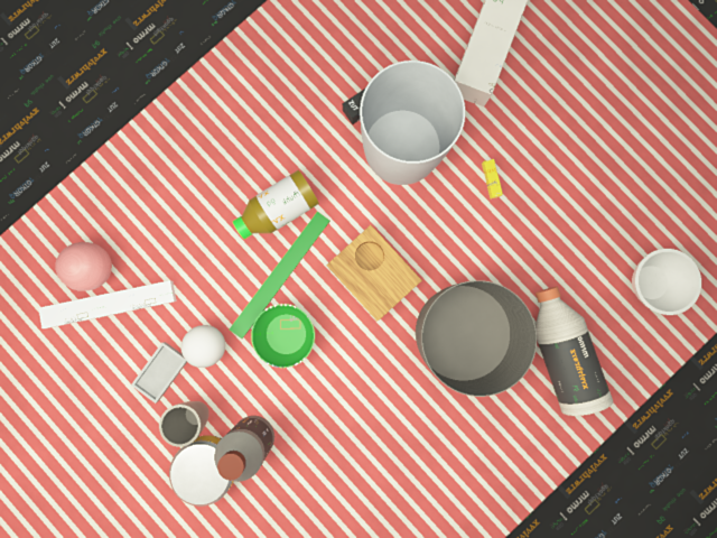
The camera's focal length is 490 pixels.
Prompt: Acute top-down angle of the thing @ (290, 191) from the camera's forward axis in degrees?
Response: 58

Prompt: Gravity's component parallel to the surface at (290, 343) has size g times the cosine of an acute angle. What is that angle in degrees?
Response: 90

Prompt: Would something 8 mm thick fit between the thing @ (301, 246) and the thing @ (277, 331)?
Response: yes

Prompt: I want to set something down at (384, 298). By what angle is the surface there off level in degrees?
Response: 0

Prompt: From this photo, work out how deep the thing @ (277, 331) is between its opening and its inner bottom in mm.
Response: 29

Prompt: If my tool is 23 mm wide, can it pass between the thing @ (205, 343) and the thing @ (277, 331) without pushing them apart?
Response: yes

